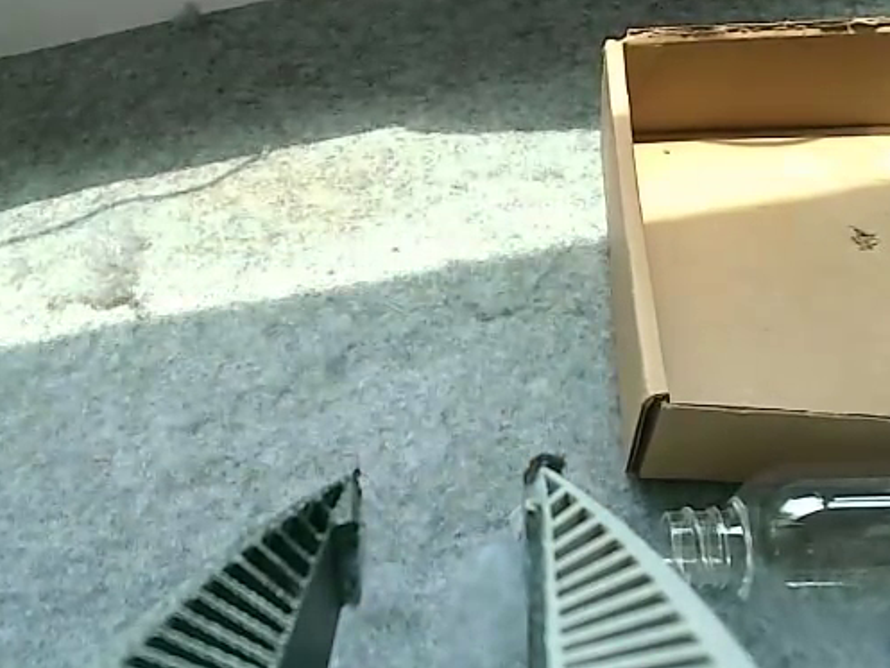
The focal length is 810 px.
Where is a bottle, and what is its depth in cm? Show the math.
Location: (871, 529)
Opposite edges: (809, 468), (809, 588)
Span in the image = 588 - 468 = 120 px
Actual span ~ 2.8 cm
Depth = focal length * actual span / span in the image = 810 * 2.8 / 120 = 18.9 cm
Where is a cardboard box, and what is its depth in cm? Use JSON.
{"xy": [787, 305], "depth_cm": 25.6}
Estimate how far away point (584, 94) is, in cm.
32.8
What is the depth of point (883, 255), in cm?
26.2
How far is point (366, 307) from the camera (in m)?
0.28
